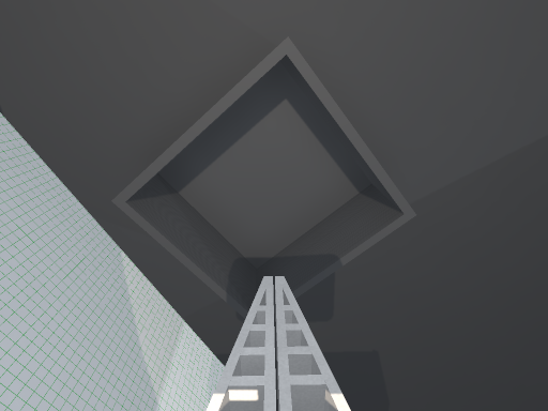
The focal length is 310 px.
For a straight-on approach to pixel (396,8), what lateral and vertical repositioning does the gripper need first, in centimetres?
Answer: Right 10.9 centimeters, up 14.9 centimeters
For a straight-on approach to pixel (383,386), what lateral and vertical repositioning does the gripper need first, in centimetres?
Answer: Right 16.1 centimeters, down 31.8 centimeters
Is pixel (70,181) found on the right side of the jaws from the camera's view? Write 1 for yes and 0 for no.
Answer: 0
Work out how far the gripper fingertips are from the bin @ (267,186). Give it in centimetres.
Answer: Roughly 18.6 centimeters
